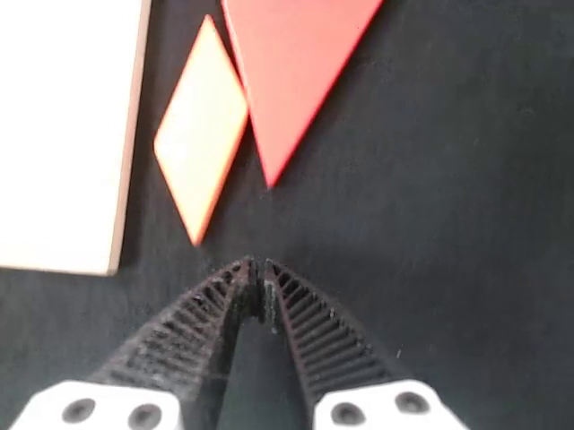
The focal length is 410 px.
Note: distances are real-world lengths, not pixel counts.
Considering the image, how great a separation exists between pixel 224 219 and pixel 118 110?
0.170ft

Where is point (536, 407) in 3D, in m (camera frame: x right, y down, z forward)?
(0.086, 0.067, 0.136)

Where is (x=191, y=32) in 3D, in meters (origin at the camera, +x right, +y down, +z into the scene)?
(-0.032, -0.063, 0.145)

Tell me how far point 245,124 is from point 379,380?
0.087 metres

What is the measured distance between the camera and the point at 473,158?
14.2 cm

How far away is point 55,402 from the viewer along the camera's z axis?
0.239 feet

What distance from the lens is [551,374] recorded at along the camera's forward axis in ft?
0.450

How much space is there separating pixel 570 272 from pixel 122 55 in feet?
0.560

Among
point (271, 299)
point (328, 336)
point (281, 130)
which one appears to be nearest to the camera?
point (328, 336)

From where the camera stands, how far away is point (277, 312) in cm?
11.0

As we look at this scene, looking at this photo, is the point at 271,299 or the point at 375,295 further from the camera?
the point at 375,295

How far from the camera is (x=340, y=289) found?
0.453ft

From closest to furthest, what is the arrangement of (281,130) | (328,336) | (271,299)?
1. (328,336)
2. (271,299)
3. (281,130)

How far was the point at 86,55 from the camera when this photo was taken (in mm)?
142

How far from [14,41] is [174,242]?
0.090 metres

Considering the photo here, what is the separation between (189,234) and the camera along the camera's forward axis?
137 millimetres

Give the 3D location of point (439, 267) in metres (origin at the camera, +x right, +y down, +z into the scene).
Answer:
(0.054, 0.020, 0.139)

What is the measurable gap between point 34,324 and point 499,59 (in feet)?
0.601

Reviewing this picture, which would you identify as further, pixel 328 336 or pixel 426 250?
pixel 426 250

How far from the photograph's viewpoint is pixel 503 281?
139mm

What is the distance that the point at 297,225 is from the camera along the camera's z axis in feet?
0.457

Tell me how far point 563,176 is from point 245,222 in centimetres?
11.2
